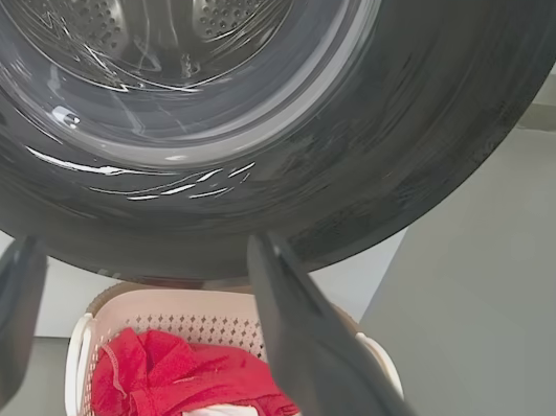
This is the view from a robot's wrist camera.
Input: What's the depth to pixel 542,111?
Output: 153.4 centimeters.
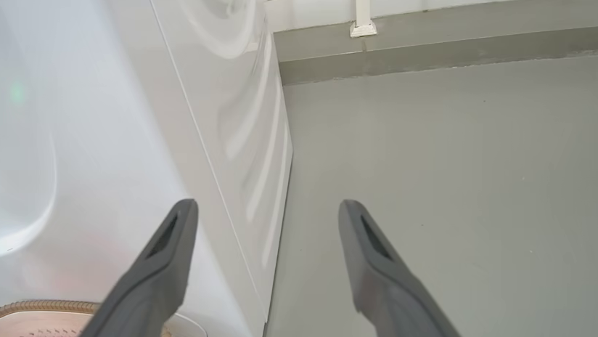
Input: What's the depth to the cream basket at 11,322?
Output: 39.6 centimeters.
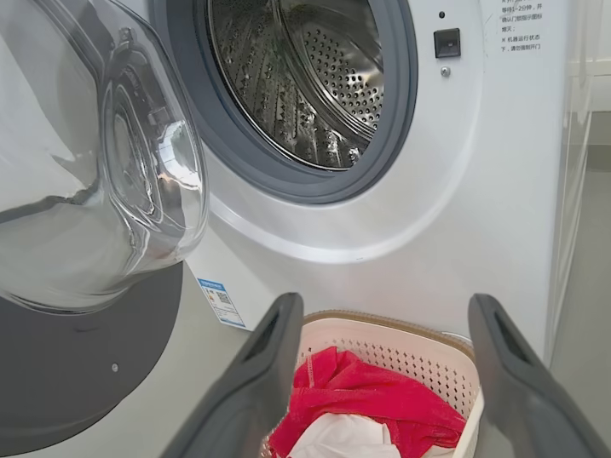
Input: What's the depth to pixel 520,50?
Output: 31.3 centimeters.
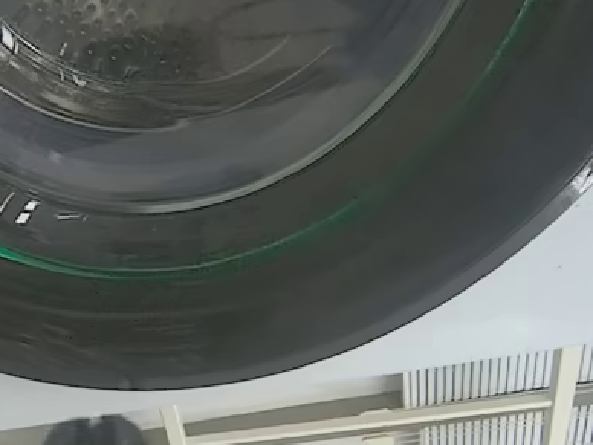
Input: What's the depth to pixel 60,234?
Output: 42.5 centimeters.
